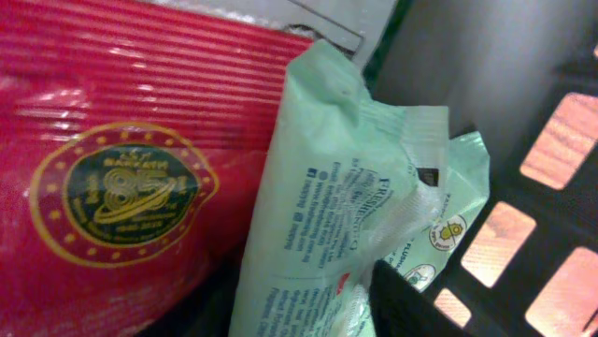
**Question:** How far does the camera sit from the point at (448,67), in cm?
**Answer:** 8.7cm

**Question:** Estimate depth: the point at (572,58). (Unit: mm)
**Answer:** 87mm

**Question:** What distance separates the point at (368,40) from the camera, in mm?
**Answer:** 77mm

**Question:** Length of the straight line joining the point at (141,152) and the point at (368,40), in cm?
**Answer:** 5.9cm

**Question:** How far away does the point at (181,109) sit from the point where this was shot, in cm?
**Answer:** 6.1cm

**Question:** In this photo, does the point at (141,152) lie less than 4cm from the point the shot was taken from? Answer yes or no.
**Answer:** no

